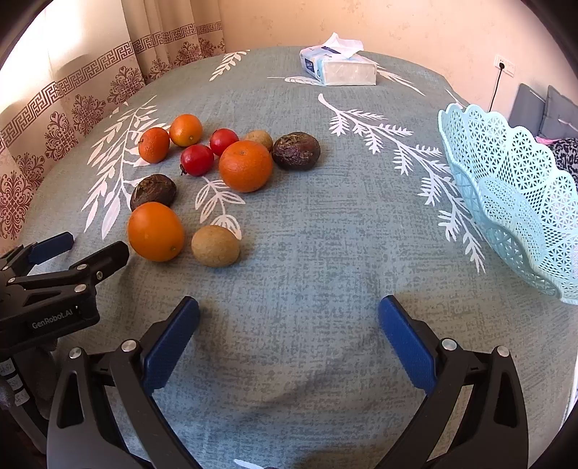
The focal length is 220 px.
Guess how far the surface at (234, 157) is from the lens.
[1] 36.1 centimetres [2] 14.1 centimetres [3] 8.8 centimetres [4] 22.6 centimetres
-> 2
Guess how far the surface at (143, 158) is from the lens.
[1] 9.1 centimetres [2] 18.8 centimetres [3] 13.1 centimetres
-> 2
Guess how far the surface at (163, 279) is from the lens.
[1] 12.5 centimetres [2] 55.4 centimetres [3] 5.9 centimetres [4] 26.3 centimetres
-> 1
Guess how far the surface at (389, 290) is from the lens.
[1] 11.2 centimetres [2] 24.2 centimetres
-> 1
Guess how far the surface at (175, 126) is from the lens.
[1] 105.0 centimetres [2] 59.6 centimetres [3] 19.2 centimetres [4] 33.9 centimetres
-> 3
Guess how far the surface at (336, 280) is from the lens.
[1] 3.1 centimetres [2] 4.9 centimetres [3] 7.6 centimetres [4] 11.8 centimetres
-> 4
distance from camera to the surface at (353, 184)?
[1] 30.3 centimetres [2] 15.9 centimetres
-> 2
